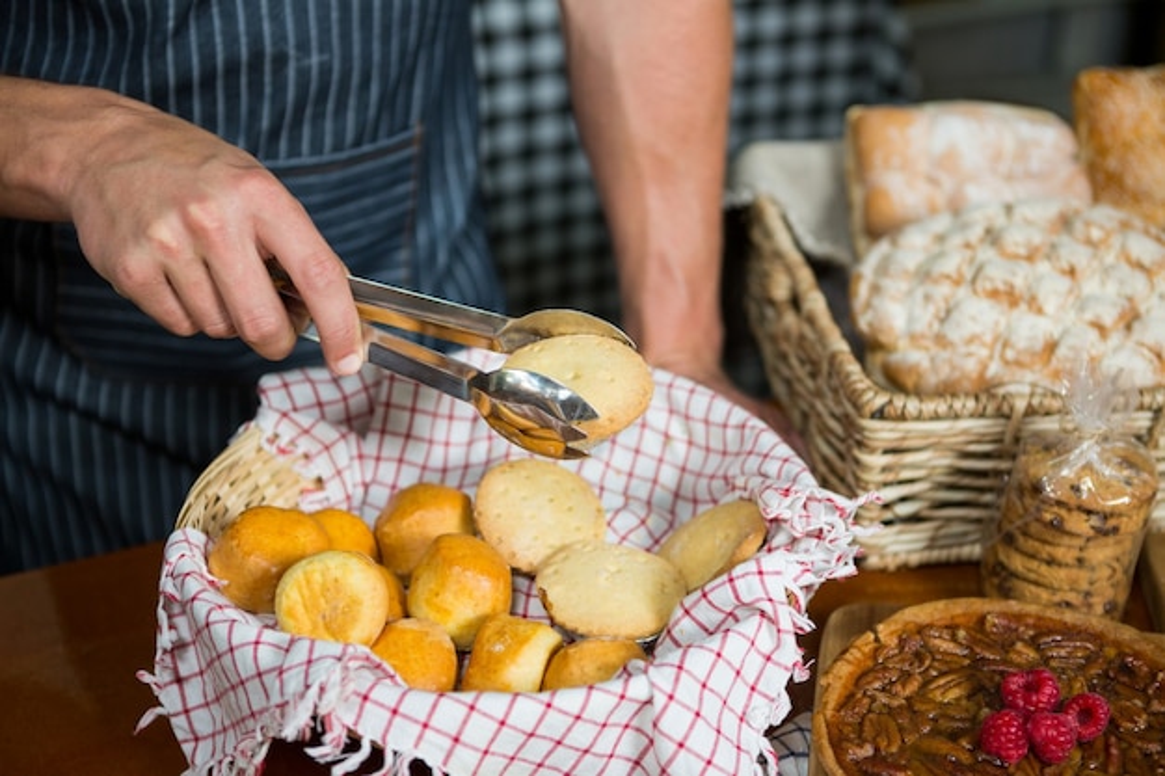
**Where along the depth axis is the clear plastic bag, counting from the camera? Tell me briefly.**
Approximately 1.068 m.

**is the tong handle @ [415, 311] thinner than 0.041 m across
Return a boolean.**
true

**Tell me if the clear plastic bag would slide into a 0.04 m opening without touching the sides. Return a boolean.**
false

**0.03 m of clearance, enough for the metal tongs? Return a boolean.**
false

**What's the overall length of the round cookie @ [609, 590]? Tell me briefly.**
around 0.081 m

